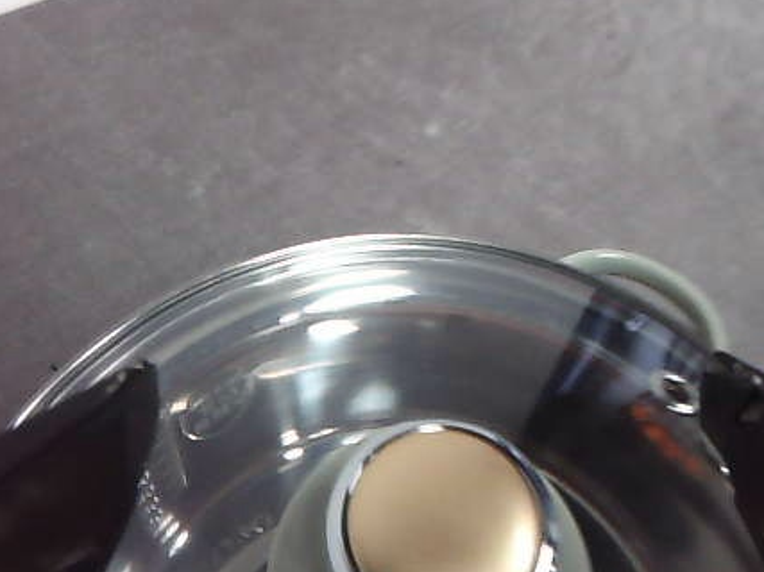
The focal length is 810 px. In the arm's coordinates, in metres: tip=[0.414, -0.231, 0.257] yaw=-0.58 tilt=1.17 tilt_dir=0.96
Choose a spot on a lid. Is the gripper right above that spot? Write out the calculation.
Lid: pixel (315, 347)
Spot straight below the gripper: (421, 512)
Error right in the picture ≈ -0.033 m
Error up in the picture ≈ 0.086 m
Picture right, in the arm's axes = (cos(yaw), sin(yaw)) = (cos(-0.58), sin(-0.58)) = (0.836, -0.548)
Picture up, in the arm's axes = (-sin(yaw), cos(yaw)) = (0.548, 0.836)
Move = error right * picture right + error up * picture up = -0.033 * (0.836, -0.548) + 0.086 * (0.548, 0.836) = (0.020, 0.090) m
New position = tip + move = (0.414, -0.231) + (0.020, 0.090) = (0.434, -0.141) m
Length of the move = sqrt(0.020^2 + 0.090^2) = 0.092 m
Lined up (within 0.02 m)? 0.092 >= 0.02, so no
